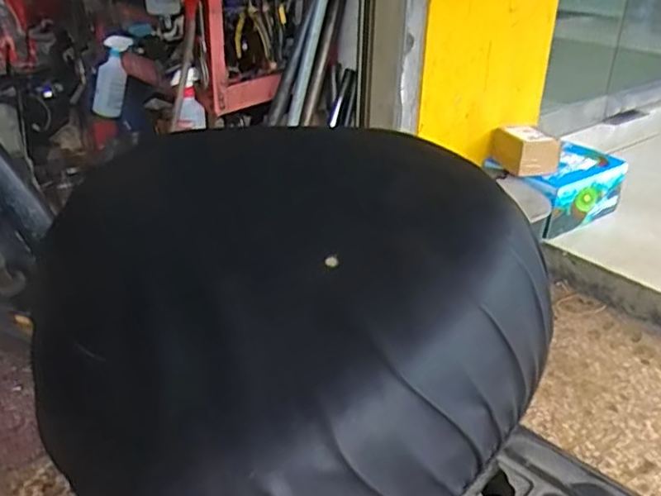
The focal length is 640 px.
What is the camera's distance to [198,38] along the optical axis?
131.2 cm

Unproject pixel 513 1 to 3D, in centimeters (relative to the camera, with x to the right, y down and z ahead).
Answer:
(41.5, -55.9, 144.7)

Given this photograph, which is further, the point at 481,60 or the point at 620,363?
the point at 481,60

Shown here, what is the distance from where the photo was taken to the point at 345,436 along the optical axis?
21.2cm

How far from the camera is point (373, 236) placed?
26.4 cm

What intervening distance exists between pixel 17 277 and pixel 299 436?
804mm

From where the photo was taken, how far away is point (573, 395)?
45.56 inches

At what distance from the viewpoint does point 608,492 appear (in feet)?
1.104

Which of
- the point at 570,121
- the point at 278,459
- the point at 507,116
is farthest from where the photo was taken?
the point at 570,121

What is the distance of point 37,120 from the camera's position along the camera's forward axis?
2005 millimetres

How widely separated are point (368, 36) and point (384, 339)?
1.207 m

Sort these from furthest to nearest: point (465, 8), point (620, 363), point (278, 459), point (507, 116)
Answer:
point (507, 116), point (465, 8), point (620, 363), point (278, 459)

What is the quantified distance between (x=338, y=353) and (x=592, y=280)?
53.06 inches

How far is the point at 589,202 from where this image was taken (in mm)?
1538

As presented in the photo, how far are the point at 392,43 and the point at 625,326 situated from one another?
77.8 centimetres

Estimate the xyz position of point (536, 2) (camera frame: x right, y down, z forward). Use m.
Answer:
(0.484, -0.577, 1.497)

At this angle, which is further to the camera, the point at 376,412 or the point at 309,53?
the point at 309,53

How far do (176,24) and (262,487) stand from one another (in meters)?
1.553

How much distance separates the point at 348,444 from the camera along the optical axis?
0.212 m

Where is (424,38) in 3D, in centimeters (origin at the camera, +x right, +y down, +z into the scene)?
(19.9, -44.5, 135.6)

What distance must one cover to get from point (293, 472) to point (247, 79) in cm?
129.9

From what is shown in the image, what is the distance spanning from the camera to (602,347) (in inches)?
50.92

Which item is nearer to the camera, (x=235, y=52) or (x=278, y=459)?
(x=278, y=459)
